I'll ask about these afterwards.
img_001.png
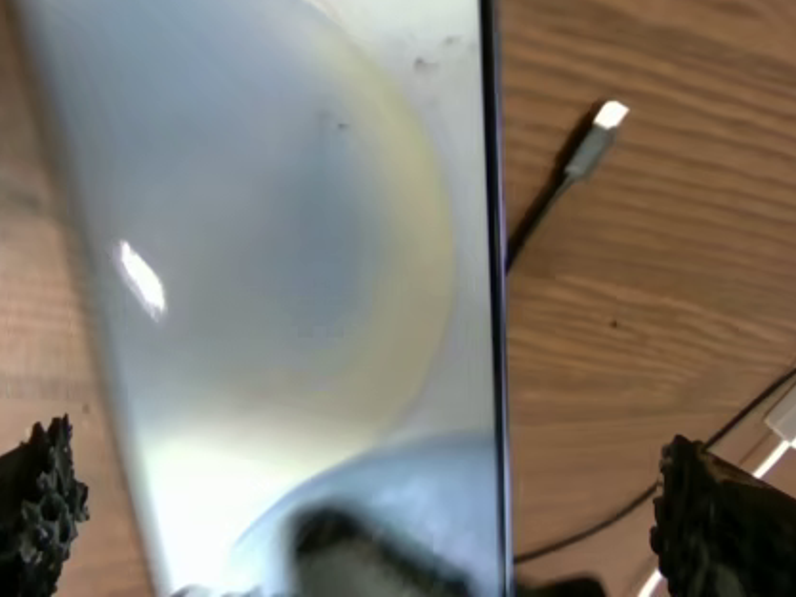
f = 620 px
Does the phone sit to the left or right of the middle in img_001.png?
left
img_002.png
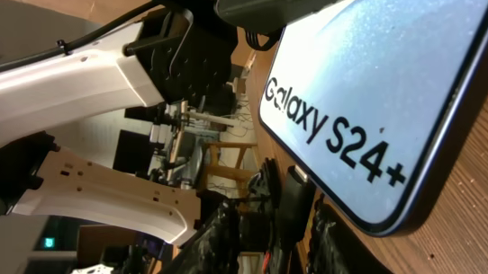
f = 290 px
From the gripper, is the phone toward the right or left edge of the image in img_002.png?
right
